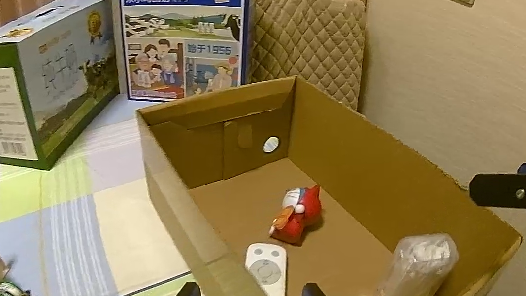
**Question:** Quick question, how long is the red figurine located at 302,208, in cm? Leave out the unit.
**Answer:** 6.7

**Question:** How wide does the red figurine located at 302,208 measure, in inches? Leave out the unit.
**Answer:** 1.7

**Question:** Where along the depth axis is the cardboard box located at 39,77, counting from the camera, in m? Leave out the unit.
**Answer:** 0.419

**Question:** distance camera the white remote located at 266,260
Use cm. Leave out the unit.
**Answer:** 36.9

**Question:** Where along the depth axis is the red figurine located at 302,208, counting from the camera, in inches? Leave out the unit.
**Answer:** 15.2

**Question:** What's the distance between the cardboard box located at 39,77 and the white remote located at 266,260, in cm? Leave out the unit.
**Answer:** 38.3

